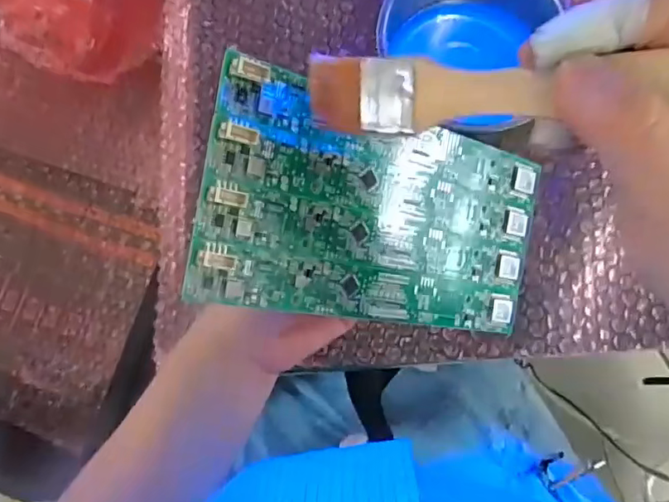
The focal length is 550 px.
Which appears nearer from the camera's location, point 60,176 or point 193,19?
point 193,19

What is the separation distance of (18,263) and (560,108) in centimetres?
60.3

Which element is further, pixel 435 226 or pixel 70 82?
pixel 70 82

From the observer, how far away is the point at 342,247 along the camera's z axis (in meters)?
0.257

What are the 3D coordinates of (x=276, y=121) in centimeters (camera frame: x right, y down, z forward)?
(-2.5, -5.5, 23.3)

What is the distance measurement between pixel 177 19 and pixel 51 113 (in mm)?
260

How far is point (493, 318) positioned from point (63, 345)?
18.32 inches

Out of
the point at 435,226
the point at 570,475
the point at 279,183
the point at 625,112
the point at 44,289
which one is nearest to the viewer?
the point at 625,112

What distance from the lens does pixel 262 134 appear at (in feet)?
0.756

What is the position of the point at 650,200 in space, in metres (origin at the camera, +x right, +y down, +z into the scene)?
(0.093, -0.015, 0.163)

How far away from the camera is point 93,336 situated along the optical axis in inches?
22.79

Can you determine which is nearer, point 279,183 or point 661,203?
point 661,203

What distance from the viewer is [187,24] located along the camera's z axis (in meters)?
0.439

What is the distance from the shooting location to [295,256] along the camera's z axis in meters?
0.245

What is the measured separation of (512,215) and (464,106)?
0.142 m

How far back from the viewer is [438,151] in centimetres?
28.6

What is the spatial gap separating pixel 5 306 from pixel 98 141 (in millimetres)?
205

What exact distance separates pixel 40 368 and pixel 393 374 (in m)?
0.374

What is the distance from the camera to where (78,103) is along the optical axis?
0.612 m

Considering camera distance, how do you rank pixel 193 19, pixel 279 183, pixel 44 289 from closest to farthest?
pixel 279 183, pixel 193 19, pixel 44 289

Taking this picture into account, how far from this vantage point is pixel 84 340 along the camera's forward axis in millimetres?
579

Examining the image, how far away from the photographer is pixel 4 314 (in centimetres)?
59.5

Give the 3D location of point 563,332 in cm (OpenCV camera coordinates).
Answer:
(15.4, 5.5, 37.0)
